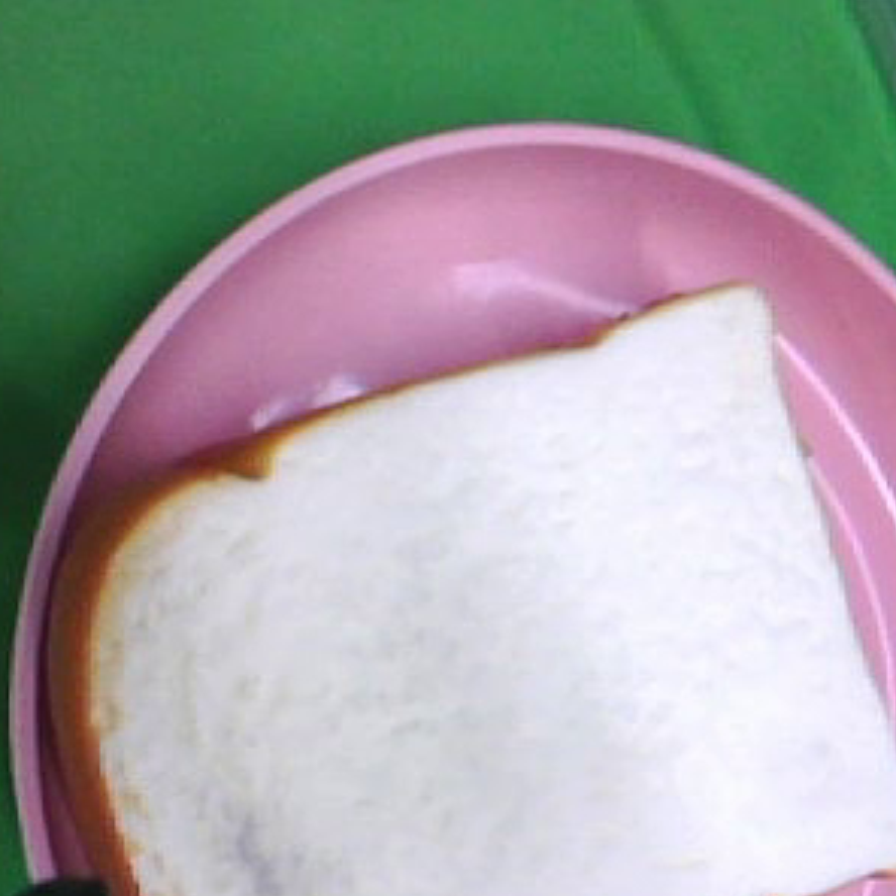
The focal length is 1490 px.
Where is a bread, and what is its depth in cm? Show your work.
Pixel: (467, 694)
Endpoints: (82, 839), (844, 597)
Span in pixels = √((844 - 82)² + (839 - 597)²) = 800 px
Physical span ≈ 13.1 cm
Depth = focal length · physical span / span in pixels = 1490 · 13.1 / 800 = 24.4 cm
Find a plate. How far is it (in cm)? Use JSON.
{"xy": [452, 249], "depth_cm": 27.6}
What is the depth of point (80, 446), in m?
0.23
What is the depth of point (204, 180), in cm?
27.2
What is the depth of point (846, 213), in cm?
34.3
